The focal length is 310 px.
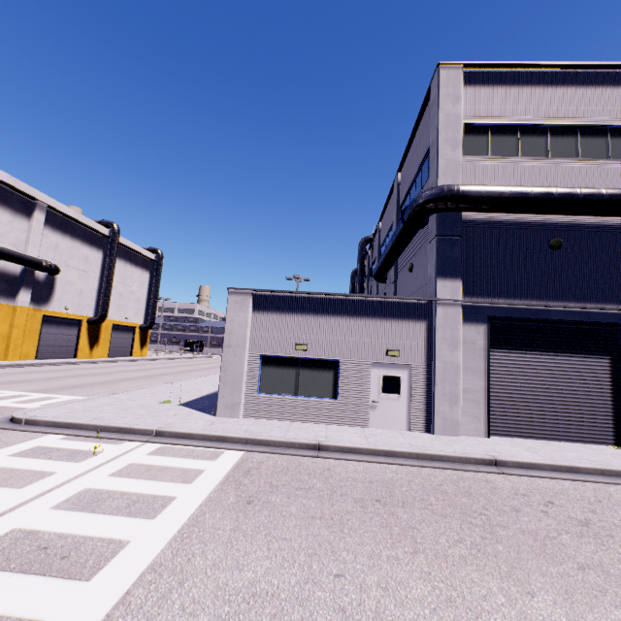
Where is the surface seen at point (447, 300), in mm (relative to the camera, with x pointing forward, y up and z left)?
(11656, 382, -5154)

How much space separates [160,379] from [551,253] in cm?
2490

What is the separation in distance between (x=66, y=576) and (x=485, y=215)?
48.5 feet

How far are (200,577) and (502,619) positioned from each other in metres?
3.68

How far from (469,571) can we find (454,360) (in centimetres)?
785

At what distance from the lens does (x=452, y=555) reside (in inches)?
188

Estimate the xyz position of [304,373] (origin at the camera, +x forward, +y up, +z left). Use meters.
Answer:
(12.02, -2.42, 0.24)

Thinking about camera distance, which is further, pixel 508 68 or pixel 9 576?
pixel 508 68

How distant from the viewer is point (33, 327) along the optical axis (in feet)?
98.4

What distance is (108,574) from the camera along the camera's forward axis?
3928 mm

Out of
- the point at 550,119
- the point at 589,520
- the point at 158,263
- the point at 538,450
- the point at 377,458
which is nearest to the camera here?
the point at 589,520

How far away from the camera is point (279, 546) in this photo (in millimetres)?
4707

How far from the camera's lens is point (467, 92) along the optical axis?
13.0 metres

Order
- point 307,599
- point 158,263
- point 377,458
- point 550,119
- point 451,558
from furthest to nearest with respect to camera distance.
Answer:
point 158,263
point 550,119
point 377,458
point 451,558
point 307,599

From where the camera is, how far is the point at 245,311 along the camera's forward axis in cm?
1212

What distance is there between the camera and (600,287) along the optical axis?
1162cm

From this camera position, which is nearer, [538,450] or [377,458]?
[377,458]

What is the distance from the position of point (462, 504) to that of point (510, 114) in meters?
14.5

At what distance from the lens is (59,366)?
94.2 ft

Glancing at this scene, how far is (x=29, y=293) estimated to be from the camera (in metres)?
28.9

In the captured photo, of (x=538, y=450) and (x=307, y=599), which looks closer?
(x=307, y=599)

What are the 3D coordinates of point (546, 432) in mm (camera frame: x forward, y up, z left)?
(11359, -4455, -8644)

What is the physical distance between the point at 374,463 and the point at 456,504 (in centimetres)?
247
